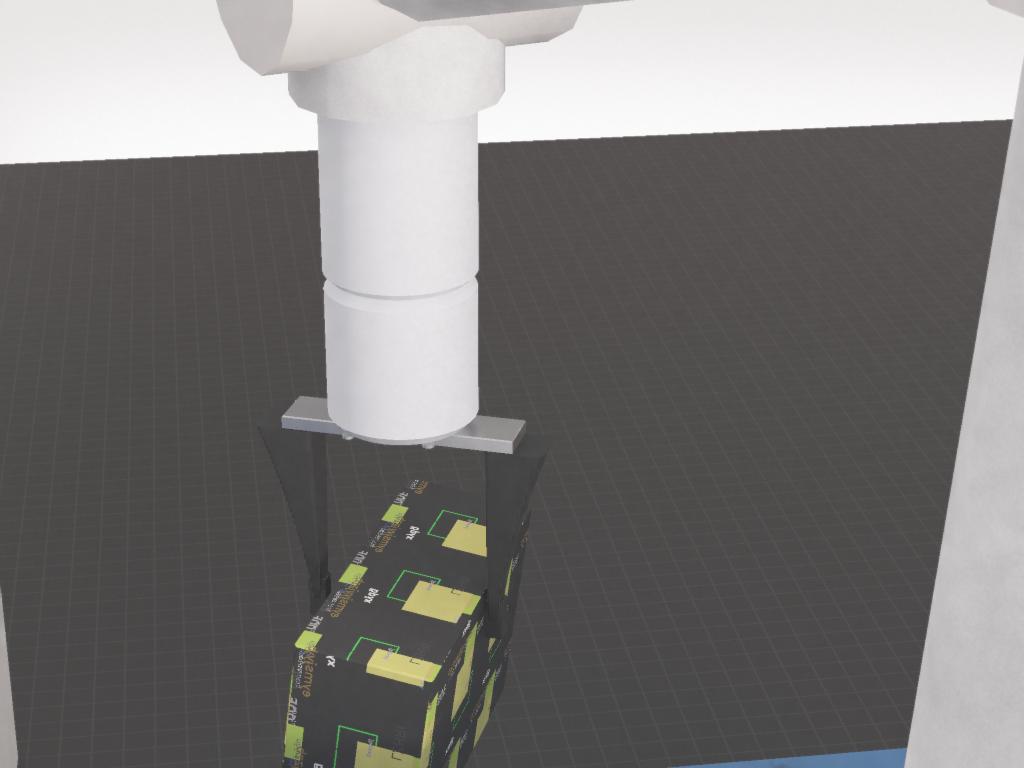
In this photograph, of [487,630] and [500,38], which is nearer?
[500,38]

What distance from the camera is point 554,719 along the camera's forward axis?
267.5cm

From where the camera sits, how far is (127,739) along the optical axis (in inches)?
103.77

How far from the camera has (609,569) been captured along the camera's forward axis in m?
3.021

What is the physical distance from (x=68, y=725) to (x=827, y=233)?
6.742 ft

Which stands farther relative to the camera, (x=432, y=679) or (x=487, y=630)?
(x=487, y=630)

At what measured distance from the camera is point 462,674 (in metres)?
0.950

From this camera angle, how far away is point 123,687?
8.999 ft

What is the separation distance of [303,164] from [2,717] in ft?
7.695

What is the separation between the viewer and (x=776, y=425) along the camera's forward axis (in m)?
3.448

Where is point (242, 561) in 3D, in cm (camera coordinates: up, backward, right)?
(-23.8, -304.2, -36.2)

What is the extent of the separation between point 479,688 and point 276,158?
12.317 feet

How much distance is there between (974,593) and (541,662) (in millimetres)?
2319

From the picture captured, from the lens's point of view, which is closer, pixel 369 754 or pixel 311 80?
pixel 311 80

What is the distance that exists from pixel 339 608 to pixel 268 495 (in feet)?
7.603

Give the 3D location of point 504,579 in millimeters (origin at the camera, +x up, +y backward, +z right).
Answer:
(-82, -951, -3)

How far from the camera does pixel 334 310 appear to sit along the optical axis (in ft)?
2.949

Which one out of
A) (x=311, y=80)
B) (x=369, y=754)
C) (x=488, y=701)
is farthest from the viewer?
(x=488, y=701)

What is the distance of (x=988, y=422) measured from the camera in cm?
48.3

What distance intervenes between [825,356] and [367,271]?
9.435ft

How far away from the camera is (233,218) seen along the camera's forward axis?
14.207 ft

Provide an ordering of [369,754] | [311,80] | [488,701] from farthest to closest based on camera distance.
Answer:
[488,701] > [369,754] > [311,80]

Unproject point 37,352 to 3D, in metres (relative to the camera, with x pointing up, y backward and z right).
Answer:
(0.052, -3.716, -0.779)
